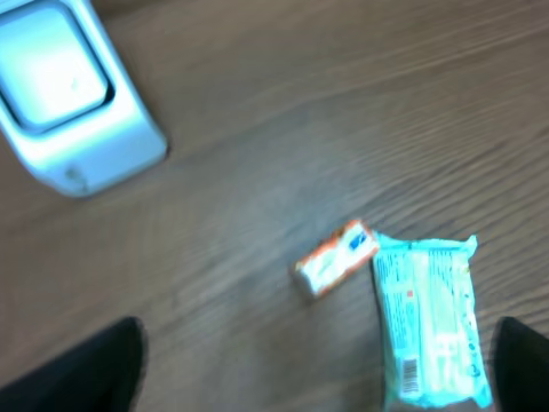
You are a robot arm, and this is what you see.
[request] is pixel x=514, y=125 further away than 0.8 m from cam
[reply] nope
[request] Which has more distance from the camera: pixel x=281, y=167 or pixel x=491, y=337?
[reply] pixel x=281, y=167
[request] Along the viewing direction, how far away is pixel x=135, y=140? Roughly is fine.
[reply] roughly 0.29 m
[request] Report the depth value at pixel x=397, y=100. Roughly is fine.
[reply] roughly 0.33 m
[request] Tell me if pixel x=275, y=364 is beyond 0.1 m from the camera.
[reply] yep
